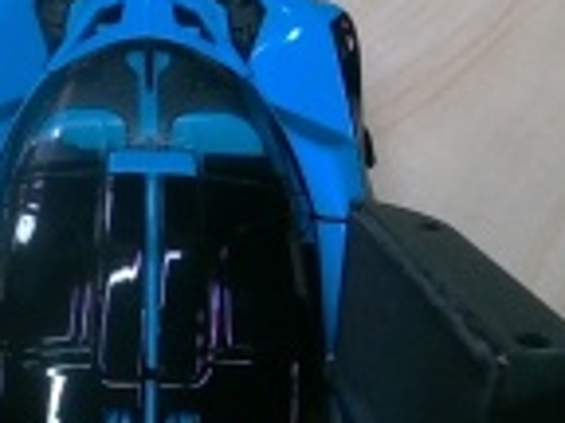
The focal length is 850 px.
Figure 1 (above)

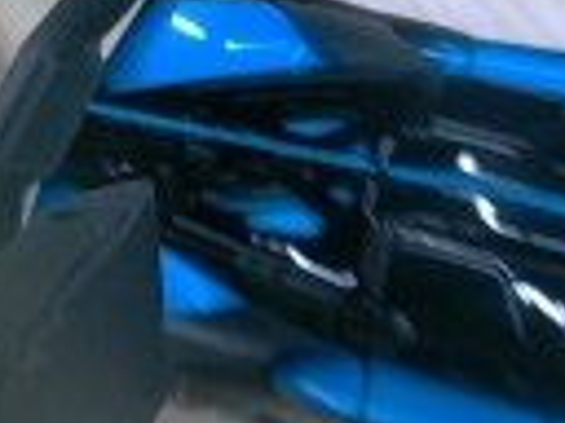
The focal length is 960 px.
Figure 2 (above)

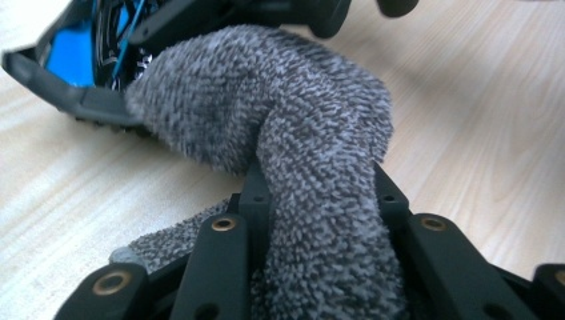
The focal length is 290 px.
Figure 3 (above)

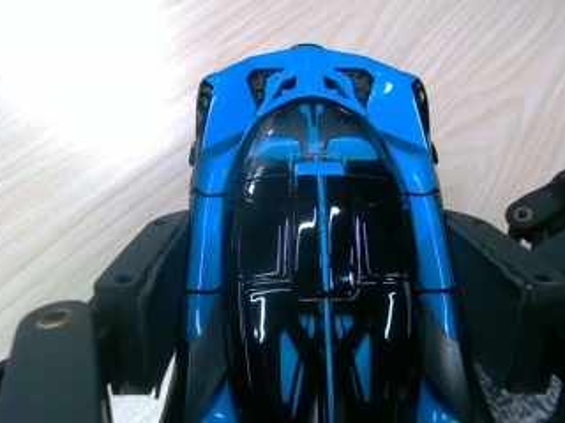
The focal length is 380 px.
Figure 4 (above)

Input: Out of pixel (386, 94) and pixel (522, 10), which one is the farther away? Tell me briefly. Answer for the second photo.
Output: pixel (522, 10)
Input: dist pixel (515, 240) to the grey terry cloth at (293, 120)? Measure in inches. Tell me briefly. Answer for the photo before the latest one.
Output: Around 6.2 inches.
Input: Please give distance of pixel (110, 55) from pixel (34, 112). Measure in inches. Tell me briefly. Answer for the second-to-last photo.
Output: Estimated: 1.9 inches.
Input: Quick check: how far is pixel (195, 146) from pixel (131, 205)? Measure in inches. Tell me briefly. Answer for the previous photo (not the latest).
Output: Best guess: 2.1 inches.
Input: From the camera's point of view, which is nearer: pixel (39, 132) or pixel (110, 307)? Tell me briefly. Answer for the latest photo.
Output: Going with pixel (110, 307).
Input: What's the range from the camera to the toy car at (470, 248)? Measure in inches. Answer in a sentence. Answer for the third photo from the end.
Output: It's roughly 4.8 inches from the lens.
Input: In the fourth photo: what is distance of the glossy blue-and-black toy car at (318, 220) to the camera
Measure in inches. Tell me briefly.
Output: Maybe 3.0 inches.
